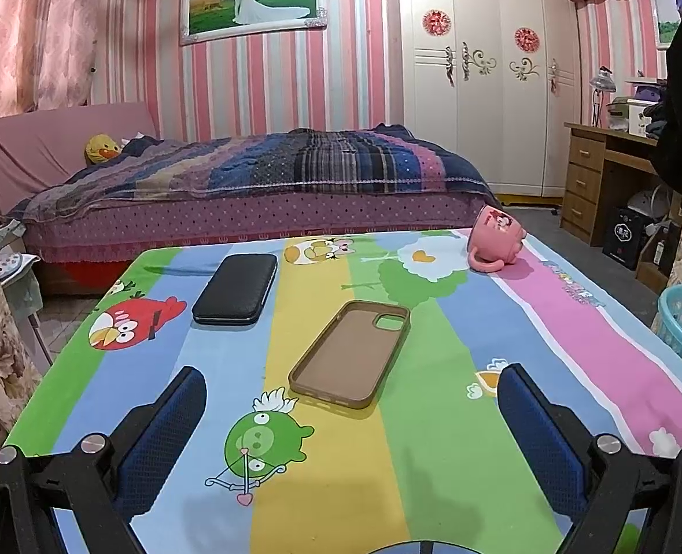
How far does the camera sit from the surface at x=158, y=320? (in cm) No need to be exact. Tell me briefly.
About 39 cm from the camera.

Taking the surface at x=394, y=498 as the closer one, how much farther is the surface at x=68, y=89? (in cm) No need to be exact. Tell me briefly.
Looks like 145 cm.

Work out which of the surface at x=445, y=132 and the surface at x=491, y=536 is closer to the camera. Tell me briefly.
I'd say the surface at x=491, y=536.

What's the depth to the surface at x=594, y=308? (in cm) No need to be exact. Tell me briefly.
Roughly 37 cm.

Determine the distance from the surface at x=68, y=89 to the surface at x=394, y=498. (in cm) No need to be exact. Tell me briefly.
Roughly 278 cm.

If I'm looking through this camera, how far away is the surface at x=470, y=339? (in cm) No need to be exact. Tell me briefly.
The depth is 34 cm.

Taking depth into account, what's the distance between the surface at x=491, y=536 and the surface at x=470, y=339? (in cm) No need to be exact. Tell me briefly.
About 21 cm.

